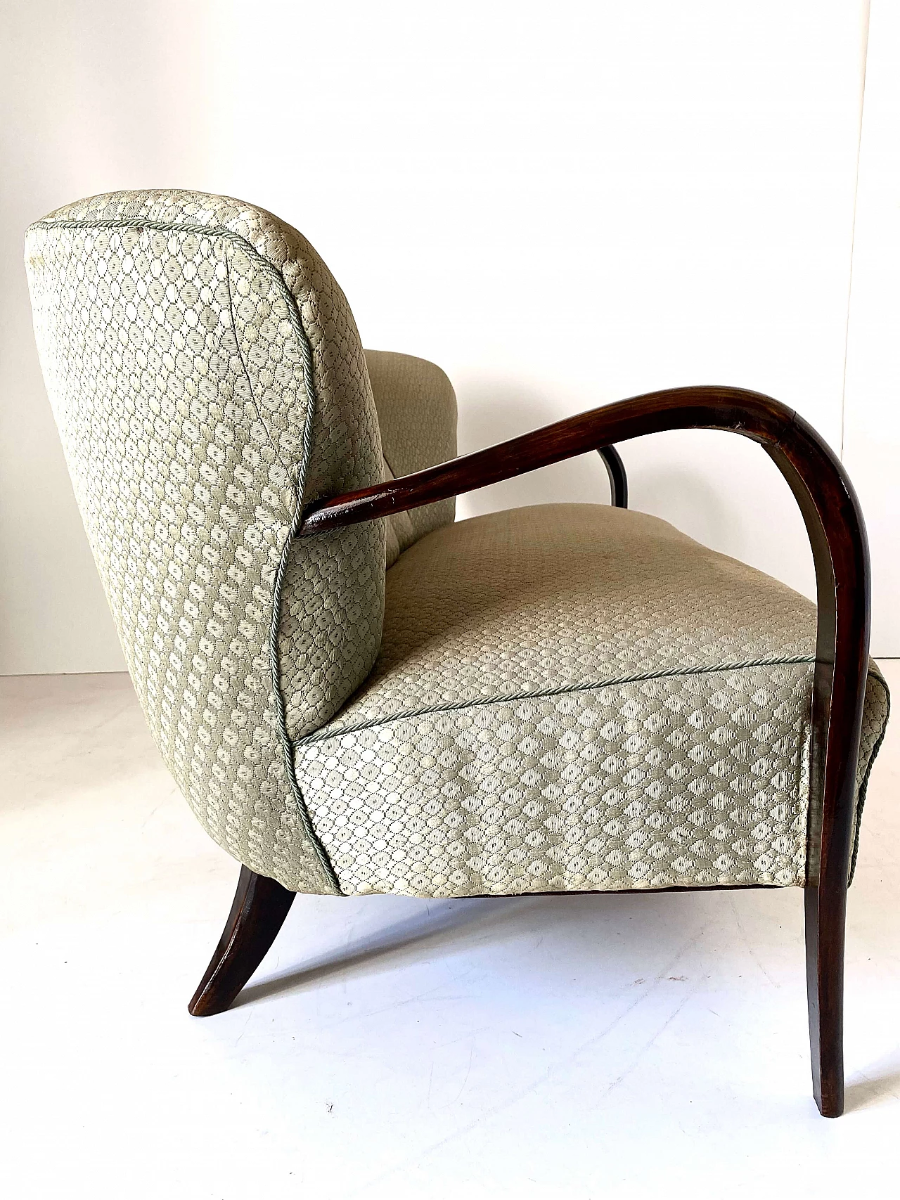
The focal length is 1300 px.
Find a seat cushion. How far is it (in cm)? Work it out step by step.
Pixel: (575, 715)
Edges: (297, 753), (877, 677)
Size in the image = sqrt((877 - 297)**2 + (753 - 677)**2) = 585 px
Actual size ~ 52.2 cm
Distance from the camera = focal length * actual size / size in the image = 1300 * 52.2 / 585 = 116.0 cm
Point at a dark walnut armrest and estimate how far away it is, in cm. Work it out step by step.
Pixel: (833, 621)
Edges: (599, 410), (839, 1106)
Size in the image = sqrt((839 - 599)**2 + (1106 - 410)**2) = 736 px
Actual size ~ 62.3 cm
Distance from the camera = focal length * actual size / size in the image = 1300 * 62.3 / 736 = 110.0 cm
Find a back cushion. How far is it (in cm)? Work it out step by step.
Pixel: (219, 488)
Edges: (156, 191), (295, 887)
Size in the image = sqrt((295 - 156)**2 + (887 - 191)**2) = 710 px
Actual size ~ 61.4 cm
Distance from the camera = focal length * actual size / size in the image = 1300 * 61.4 / 710 = 112.4 cm
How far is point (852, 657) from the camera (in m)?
1.090
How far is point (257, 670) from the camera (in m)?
1.143
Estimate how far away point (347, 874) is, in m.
1.202
